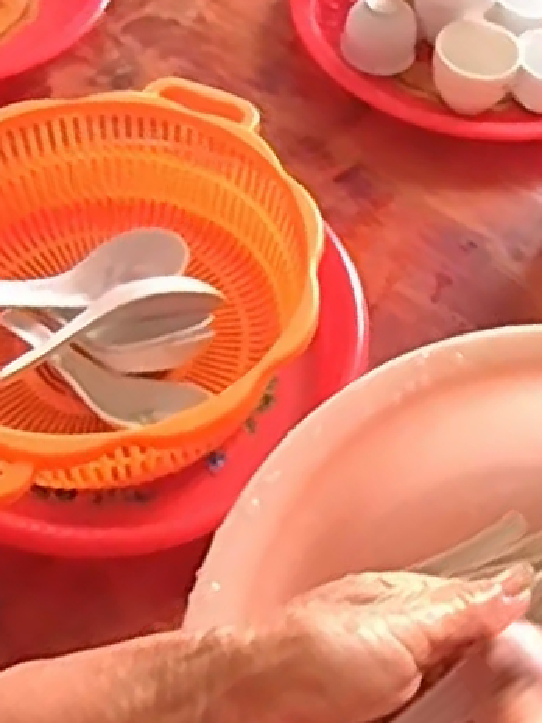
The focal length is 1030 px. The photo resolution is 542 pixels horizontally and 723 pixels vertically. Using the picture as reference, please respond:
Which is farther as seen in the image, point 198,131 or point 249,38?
point 249,38

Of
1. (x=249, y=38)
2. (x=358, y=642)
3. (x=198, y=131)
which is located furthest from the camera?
(x=249, y=38)

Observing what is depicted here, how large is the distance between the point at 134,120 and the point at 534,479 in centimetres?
29.0

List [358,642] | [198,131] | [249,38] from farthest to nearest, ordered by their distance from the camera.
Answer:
1. [249,38]
2. [198,131]
3. [358,642]

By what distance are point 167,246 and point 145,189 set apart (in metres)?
0.04

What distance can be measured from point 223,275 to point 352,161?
0.432 feet

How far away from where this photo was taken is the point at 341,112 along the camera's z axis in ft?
2.27

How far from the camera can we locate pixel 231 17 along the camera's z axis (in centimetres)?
73.9

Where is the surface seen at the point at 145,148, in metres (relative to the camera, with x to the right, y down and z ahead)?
(-0.073, -0.124, 0.593)

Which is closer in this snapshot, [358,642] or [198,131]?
[358,642]

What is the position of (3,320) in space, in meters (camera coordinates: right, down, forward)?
(-0.139, -0.023, 0.551)

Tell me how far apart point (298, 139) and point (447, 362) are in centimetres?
26.6

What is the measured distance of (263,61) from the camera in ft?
2.30

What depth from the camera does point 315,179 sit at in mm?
647

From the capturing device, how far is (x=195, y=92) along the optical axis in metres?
0.57

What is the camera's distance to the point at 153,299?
54.7cm

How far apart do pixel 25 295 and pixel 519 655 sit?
312mm

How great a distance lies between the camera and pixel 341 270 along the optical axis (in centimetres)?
55.4

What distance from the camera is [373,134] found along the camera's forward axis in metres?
0.69

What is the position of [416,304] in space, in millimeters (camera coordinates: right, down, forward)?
(85, -34, 600)

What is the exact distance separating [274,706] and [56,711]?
65 mm

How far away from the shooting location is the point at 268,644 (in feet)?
1.10
